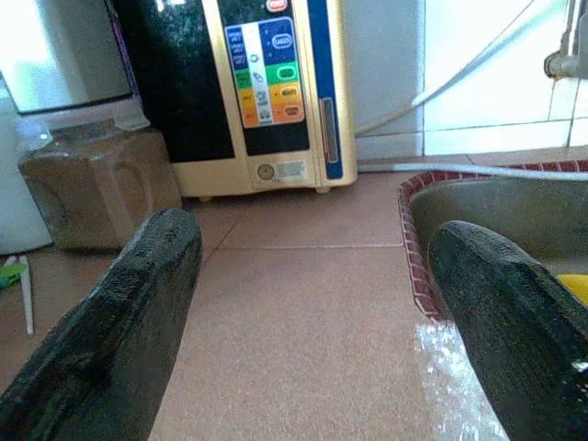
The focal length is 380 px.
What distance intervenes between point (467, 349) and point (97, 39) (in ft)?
1.389

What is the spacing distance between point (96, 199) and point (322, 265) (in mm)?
222

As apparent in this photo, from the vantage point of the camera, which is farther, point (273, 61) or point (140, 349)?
point (273, 61)

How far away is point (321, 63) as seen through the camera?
0.373m

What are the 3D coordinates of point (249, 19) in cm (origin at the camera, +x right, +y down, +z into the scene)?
(-4.7, -19.7, 36.3)

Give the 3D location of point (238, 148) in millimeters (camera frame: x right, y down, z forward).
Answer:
(-66, -81, 420)

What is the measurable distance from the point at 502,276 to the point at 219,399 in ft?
0.599

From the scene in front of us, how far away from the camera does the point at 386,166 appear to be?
0.508 m

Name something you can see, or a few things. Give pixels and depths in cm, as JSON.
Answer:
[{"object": "terracotta counter", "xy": [303, 304], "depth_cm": 27.5}]

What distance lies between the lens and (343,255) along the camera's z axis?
0.330 meters

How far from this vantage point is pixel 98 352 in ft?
0.183

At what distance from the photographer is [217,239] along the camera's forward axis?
15.32 inches

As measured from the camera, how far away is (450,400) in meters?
0.143

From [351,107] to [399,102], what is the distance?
0.160m

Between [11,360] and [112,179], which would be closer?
[11,360]

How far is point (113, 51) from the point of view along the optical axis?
0.387m

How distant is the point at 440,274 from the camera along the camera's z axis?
9.9cm

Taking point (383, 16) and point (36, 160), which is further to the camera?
point (383, 16)
